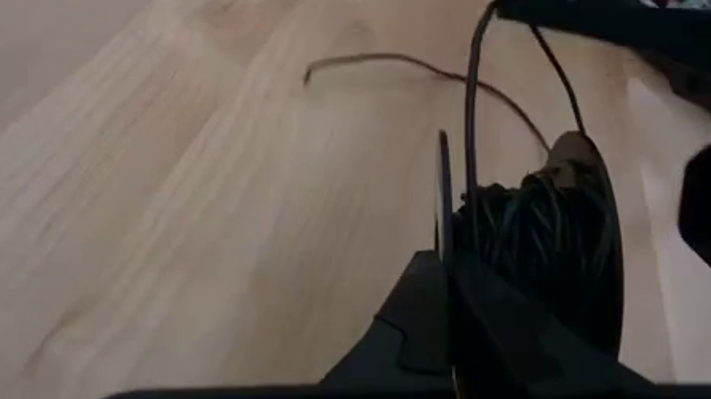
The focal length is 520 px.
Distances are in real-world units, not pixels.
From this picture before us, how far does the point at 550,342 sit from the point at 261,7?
0.734 feet

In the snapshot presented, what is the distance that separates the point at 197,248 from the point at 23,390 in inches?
2.27

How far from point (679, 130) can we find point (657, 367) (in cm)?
28.2

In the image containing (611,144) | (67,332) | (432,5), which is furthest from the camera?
(611,144)

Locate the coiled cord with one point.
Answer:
[528,237]

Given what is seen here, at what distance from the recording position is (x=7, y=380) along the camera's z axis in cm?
13.3

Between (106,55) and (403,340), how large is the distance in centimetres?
17.2

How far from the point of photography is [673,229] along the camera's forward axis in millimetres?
346

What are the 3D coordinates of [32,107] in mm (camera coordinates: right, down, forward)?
(-100, -29, 170)

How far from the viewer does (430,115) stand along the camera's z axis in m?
0.270

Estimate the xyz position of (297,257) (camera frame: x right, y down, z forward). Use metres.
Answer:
(-0.020, 0.021, 0.189)

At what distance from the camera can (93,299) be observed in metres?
0.151

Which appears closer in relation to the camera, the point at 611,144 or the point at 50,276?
the point at 50,276

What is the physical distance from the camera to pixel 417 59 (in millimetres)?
291

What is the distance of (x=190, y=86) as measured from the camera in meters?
0.203

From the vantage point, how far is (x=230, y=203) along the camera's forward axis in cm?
18.7

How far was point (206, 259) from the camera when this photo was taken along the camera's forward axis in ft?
0.566

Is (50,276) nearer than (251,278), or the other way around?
(50,276)
